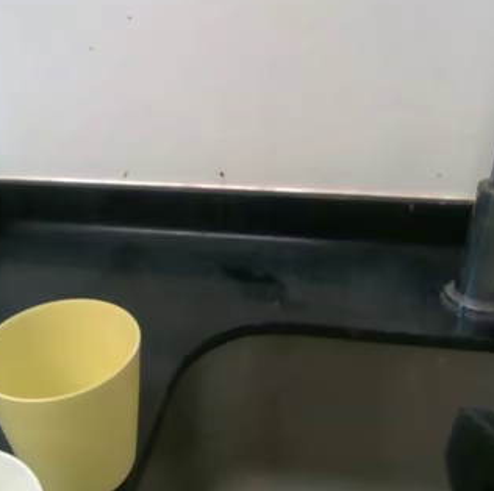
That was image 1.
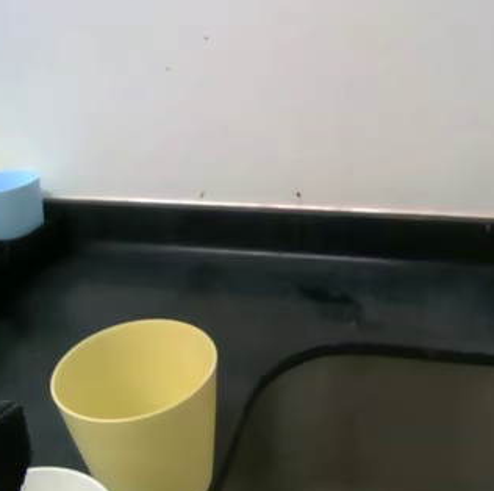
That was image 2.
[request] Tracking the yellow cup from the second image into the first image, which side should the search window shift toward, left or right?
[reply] Left.
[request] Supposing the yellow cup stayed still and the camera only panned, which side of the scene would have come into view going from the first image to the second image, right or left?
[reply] Left.
